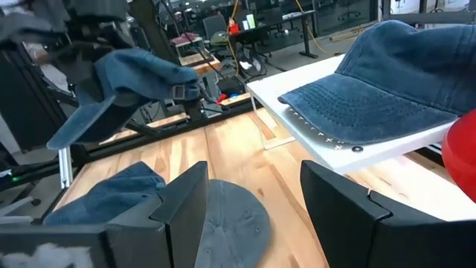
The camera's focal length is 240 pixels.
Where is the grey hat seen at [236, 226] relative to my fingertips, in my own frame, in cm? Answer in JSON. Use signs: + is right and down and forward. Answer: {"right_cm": -1.1, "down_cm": 18.2, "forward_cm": 16.8}
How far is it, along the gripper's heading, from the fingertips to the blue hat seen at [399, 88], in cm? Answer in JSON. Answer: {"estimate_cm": 12.7}
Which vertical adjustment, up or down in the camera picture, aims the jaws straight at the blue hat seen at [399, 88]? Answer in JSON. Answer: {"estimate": "up"}
